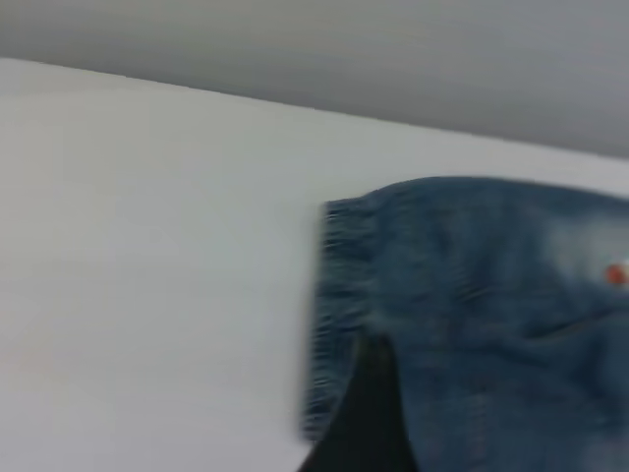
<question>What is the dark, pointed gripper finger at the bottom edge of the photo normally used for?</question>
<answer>Gripping and picking up objects</answer>
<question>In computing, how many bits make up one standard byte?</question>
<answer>Eight bits</answer>
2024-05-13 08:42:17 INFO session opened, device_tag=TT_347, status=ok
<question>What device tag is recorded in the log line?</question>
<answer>The device tag is TT_347.</answer>
<question>whats closer to the camera the point at column 10, row 435 or the point at column 441, row 117</question>
<answer>the point at column 10, row 435</answer>
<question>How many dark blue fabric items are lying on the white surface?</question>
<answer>There is one dark blue fabric item.</answer>
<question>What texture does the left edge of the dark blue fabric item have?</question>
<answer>It has a gathered, ruffled texture.</answer>
<question>Tell me how far into the scene the waistband @ column 340, row 314 sits, measured from the camera. A rough figure will do.</question>
<answer>53 cm</answer>
